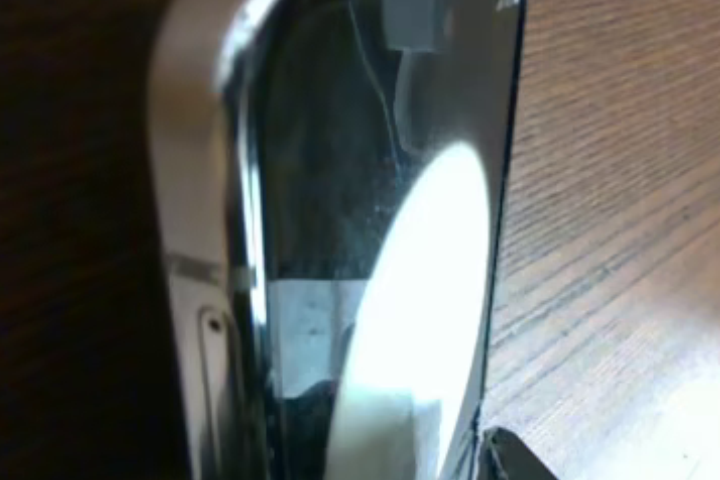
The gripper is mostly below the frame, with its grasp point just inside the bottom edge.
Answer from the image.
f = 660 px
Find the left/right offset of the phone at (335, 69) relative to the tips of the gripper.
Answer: 0.004 m left.
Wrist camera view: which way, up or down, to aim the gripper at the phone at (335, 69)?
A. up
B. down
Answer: A.
